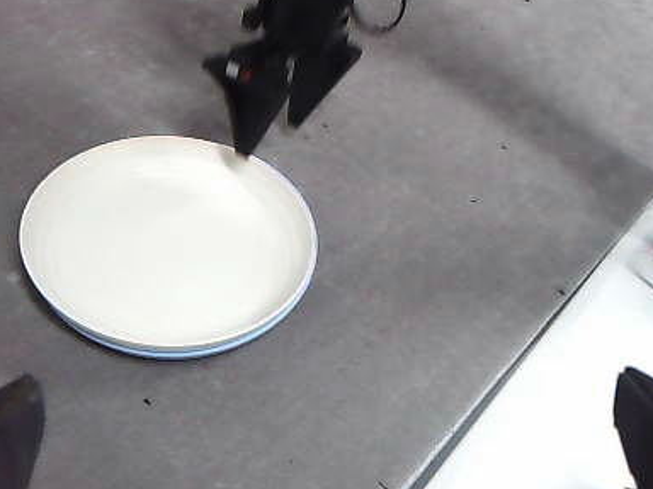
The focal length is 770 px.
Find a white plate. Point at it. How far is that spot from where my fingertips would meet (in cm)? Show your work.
Where the fingertips would meet: pixel (338, 392), depth ~ 12.3 cm
White plate: pixel (170, 245), depth ~ 57.5 cm
Forward = object depth - fingertip depth = 57.5 - 12.3 = 45.2 cm
Right of the fingertips ~ -12.2 cm
Down from the fingertips ~ -0.2 cm
Total distance = sqrt(forward**2 + right**2 + down**2) = sqrt(45.2**2 + (-12.2)**2 + (-0.2)**2) = 46.8 cm
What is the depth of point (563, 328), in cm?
58.4
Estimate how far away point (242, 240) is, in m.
0.583
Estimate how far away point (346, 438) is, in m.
0.496
